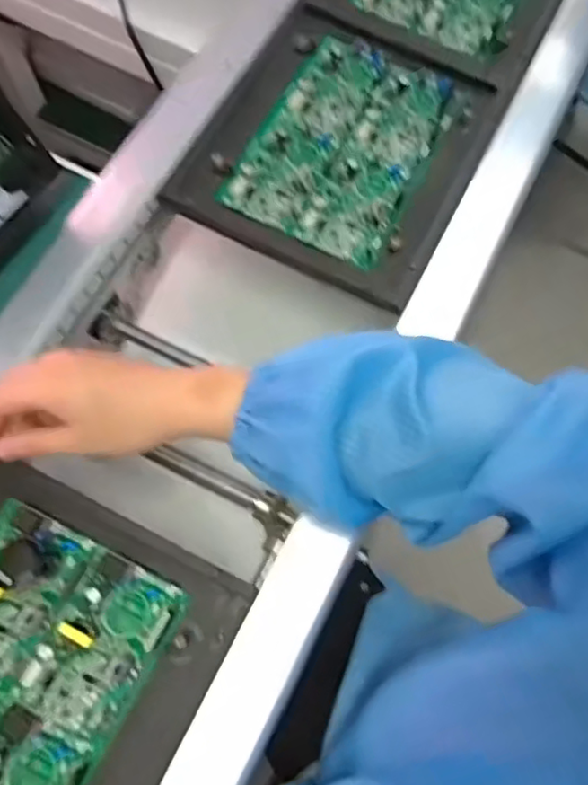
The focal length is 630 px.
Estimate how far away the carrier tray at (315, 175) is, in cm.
57.5
